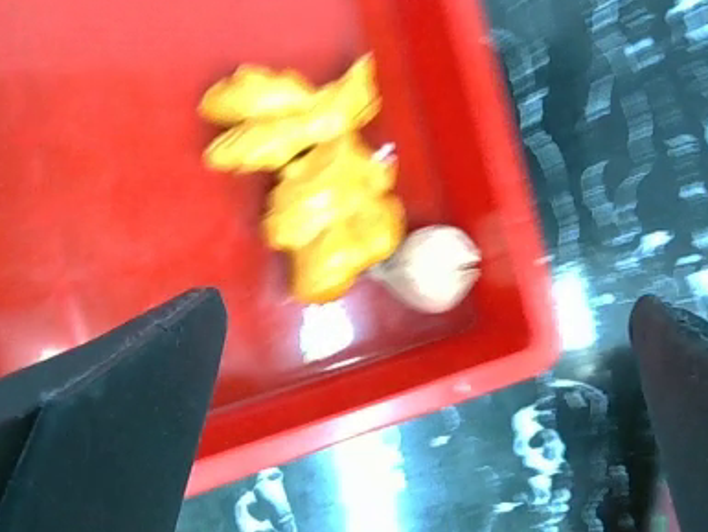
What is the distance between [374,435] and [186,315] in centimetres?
29.8

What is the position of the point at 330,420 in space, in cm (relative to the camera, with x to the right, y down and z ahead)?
(-1.0, 6.9, 33.1)

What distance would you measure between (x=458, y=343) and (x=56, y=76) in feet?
0.82

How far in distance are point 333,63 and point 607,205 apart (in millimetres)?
193

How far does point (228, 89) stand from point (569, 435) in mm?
283

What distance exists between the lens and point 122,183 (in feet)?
1.25

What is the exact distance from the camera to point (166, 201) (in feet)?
1.27

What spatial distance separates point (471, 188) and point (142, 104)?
17.9cm

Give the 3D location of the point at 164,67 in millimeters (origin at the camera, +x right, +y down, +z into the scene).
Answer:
(-100, -106, 386)

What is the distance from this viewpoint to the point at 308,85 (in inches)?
15.77

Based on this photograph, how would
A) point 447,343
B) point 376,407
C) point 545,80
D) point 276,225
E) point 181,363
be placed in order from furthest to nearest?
point 545,80
point 447,343
point 276,225
point 376,407
point 181,363

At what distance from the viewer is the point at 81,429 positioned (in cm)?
9.3

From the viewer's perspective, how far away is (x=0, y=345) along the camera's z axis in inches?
14.56

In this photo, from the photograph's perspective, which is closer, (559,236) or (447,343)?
(447,343)

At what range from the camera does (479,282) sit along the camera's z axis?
1.309ft

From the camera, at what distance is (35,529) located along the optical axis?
84 millimetres

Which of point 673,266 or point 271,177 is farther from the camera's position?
point 673,266

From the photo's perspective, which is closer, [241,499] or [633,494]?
[241,499]

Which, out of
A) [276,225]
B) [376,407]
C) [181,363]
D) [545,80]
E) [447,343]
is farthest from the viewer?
[545,80]

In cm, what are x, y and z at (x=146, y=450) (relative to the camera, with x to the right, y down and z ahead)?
(-3.0, 2.7, 11.2)

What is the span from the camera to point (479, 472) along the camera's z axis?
1.386 ft

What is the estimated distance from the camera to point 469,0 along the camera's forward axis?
35.0 centimetres

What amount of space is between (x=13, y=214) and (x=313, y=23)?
18.4cm
